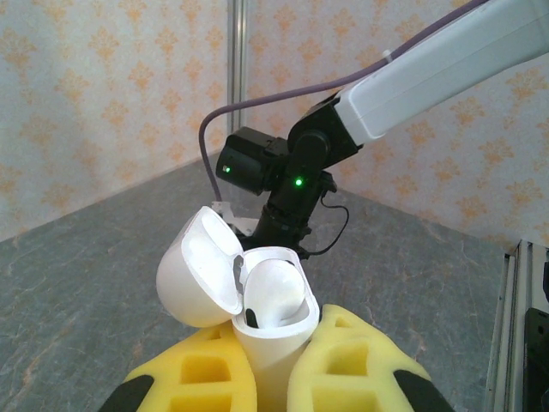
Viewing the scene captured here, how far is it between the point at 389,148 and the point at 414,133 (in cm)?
6.3

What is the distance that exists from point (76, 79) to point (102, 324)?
16.49 inches

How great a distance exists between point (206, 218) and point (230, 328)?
0.098ft

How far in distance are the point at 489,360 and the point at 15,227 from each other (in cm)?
75.3

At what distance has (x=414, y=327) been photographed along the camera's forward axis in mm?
464

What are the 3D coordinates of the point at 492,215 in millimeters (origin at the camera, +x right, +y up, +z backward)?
(453, -17, -681)

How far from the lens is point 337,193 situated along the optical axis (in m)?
0.780

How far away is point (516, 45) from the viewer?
25.8 cm

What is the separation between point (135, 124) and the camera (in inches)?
27.84

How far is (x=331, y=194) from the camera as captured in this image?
2.539 feet

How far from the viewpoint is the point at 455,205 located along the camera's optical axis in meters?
0.714

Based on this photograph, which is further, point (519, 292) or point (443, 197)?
point (443, 197)

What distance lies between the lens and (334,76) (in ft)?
2.475

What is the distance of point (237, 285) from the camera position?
0.277ft

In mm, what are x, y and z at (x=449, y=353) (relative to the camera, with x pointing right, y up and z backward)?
(230, -189, -431)

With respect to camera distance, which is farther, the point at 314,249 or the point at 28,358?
the point at 314,249

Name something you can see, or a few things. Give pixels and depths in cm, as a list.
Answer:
- lid (202, 274): 7.5 cm
- charging case (268, 355): 7.5 cm

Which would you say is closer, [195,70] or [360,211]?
[360,211]
